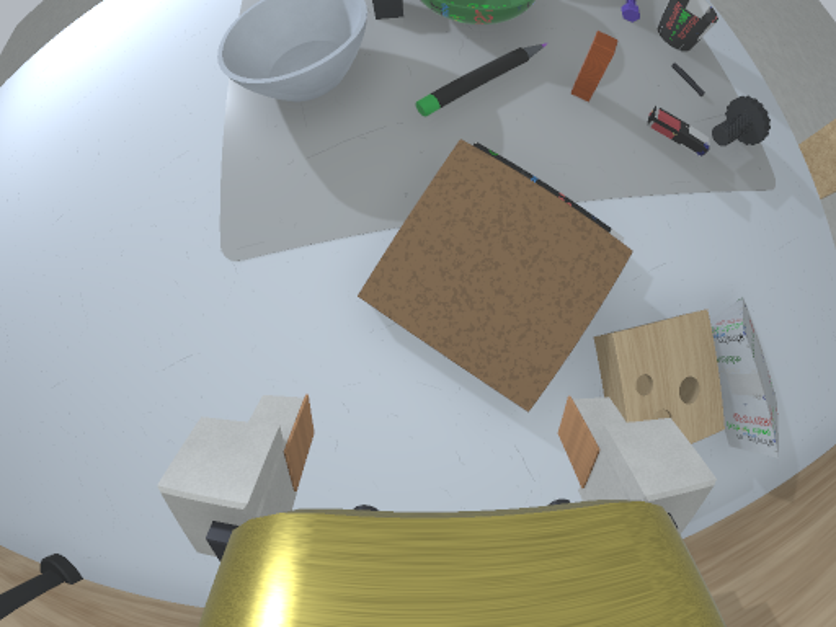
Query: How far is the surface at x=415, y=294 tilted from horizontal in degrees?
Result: 11
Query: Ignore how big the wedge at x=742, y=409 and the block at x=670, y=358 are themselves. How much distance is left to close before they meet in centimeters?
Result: 0.5
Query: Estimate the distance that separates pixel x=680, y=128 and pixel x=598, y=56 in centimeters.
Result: 10.0
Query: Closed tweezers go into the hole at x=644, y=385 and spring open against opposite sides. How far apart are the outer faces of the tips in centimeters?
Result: 1.4
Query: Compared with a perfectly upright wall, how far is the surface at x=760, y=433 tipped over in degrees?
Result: 0
